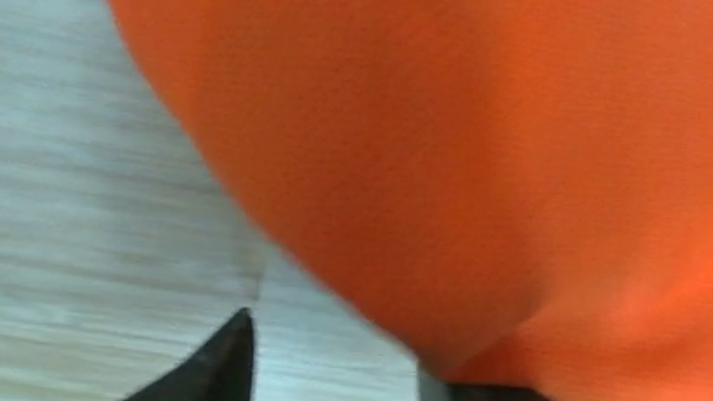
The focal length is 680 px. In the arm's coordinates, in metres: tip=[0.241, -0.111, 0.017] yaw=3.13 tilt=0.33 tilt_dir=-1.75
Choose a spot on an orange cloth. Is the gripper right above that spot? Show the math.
Orange cloth: pixel (556, 87)
Going straight down, the gripper lands at: (338, 304)
Offset right in the picture ~ 0.038 m
Offset up in the picture ~ 0.054 m
Picture right, in the arm's axes = (cos(yaw), sin(yaw)) = (cos(3.13), sin(3.13)) = (-1.000, 0.012)
Picture up, in the arm's axes = (-sin(yaw), cos(yaw)) = (-0.012, -1.000)
Move = offset right * picture right + offset up * picture up = 0.038 * (-1.000, 0.012) + 0.054 * (-0.012, -1.000) = (-0.039, -0.054) m
Target = tip + move = (0.241, -0.111) + (-0.039, -0.054) = (0.202, -0.165) m
Length of the move = sqrt((-0.039)**2 + (-0.054)**2) = 0.067 m
Lined up (within 0.02 m)? 0.067 >= 0.02, so no
